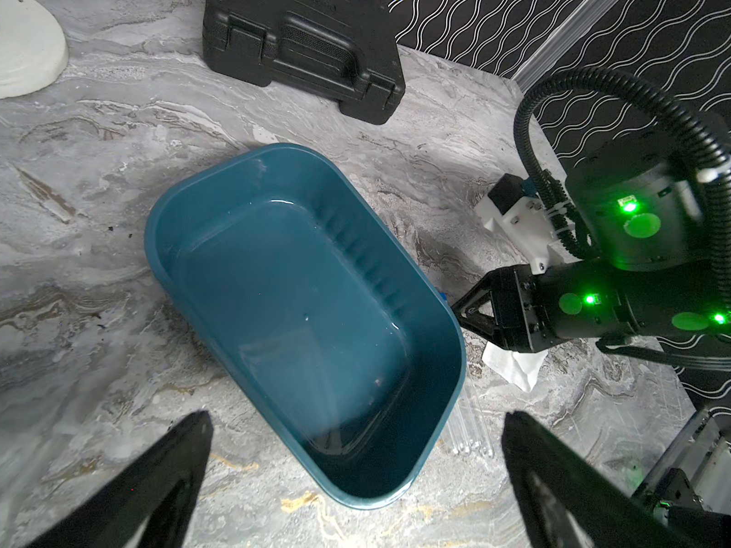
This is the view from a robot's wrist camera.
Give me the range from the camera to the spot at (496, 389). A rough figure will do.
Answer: Roughly 36 cm
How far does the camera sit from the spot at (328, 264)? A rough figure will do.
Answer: Roughly 30 cm
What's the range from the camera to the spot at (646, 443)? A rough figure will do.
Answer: Roughly 45 cm
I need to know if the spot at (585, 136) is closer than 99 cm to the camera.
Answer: Yep
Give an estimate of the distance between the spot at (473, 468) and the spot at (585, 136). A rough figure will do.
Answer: Roughly 70 cm
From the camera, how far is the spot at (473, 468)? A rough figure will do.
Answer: Roughly 31 cm
